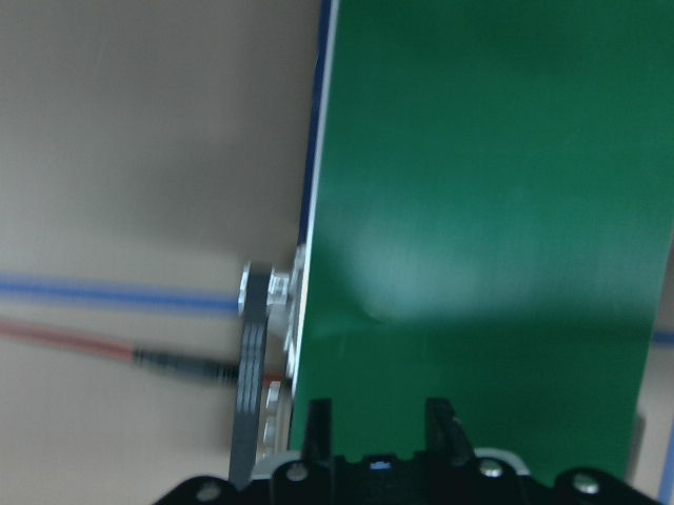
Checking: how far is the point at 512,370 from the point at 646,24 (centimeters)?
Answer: Approximately 14.1 centimeters.
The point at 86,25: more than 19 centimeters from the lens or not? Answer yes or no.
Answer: Yes.
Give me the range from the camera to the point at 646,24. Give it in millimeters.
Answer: Approximately 182 millimeters.
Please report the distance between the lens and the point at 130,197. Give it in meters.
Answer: Approximately 0.249 meters.
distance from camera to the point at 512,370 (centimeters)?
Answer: Approximately 19.2 centimeters.
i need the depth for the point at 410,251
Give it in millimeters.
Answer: Approximately 184 millimeters.
